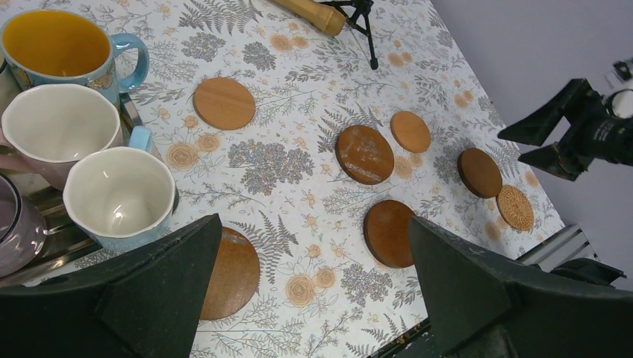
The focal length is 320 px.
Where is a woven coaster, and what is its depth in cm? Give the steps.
Position in the image: (513, 203)
Opposite edges: (504, 185), (526, 229)
Apparent size = sqrt((526 - 504)^2 + (229 - 185)^2) = 49 px
Real size ≈ 9.8 cm
Depth = focal length * real size / apparent size = 320 * 9.8 / 49 = 64.0 cm
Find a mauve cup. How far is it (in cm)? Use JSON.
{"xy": [22, 224], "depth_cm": 27.4}
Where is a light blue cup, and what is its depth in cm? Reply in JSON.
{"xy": [119, 188], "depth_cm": 30.7}
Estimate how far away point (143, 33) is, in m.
0.48
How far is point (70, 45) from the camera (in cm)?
34.1
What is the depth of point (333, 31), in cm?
61.8
